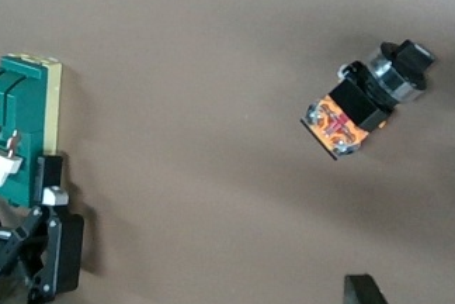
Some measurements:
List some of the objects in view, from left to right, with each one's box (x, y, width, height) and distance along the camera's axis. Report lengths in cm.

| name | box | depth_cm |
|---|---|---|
| black plastic part | [329, 79, 63, 52] | 30.8 |
| black plastic part | [343, 61, 56, 54] | 31.2 |
| black plastic part | [381, 39, 54, 52] | 29.8 |

